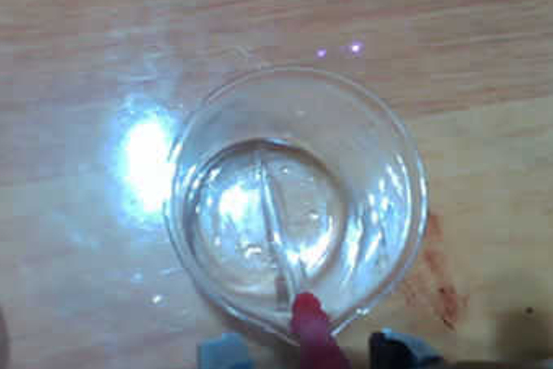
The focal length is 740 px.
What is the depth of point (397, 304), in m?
0.319
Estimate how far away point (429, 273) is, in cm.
32.0
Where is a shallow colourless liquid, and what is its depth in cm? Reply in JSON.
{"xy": [229, 231], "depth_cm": 32.1}
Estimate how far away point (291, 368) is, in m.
0.317
